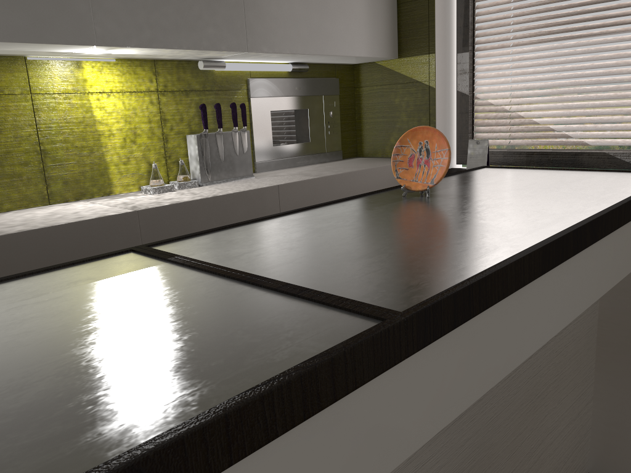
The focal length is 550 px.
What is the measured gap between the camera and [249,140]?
2558 mm

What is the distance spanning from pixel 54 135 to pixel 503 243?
177 cm

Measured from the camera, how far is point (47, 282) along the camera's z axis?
0.91m

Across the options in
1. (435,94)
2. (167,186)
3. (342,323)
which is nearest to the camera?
(342,323)

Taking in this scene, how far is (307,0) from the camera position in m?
2.47

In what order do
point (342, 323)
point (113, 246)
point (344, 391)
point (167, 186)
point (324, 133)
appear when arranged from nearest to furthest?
point (344, 391) < point (342, 323) < point (113, 246) < point (167, 186) < point (324, 133)

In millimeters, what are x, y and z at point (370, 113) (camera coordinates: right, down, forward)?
(322, -729, 3225)

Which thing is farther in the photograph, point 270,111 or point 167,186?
point 270,111

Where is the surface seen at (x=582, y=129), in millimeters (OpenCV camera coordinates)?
(1274, -513, 2605)

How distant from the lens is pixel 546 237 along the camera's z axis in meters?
1.01

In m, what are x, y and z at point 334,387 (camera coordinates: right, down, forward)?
(0.02, 0.16, 0.57)

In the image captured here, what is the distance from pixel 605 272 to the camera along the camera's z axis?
122 cm

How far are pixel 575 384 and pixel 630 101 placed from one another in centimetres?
138

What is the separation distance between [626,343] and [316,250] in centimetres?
140

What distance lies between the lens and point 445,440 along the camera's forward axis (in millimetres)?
1206

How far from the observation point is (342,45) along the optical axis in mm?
2667

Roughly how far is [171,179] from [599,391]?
6.30ft

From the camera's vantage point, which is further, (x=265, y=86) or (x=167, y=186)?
(x=265, y=86)

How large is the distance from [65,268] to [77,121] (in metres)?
1.34

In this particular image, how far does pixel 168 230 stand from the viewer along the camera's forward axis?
76.8 inches

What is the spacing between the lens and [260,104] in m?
2.75

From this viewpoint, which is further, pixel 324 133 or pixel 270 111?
pixel 324 133

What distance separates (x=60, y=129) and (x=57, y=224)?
58cm
